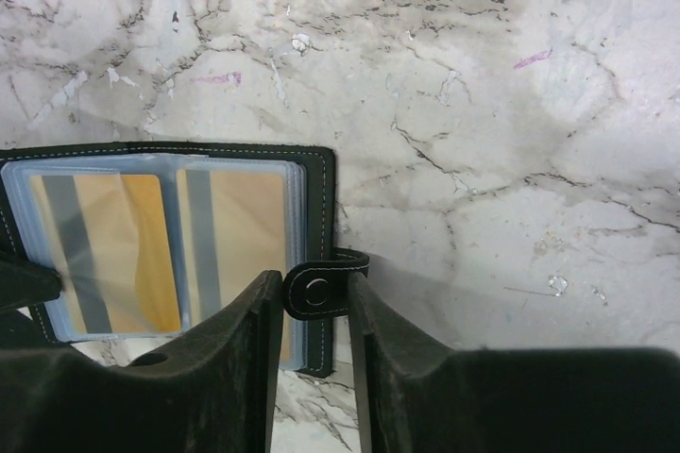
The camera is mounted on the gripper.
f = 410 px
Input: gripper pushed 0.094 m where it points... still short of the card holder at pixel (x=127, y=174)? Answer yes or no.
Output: No.
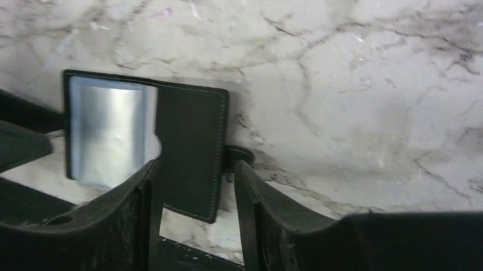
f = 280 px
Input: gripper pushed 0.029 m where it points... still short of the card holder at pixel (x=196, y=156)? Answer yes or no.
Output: Yes.
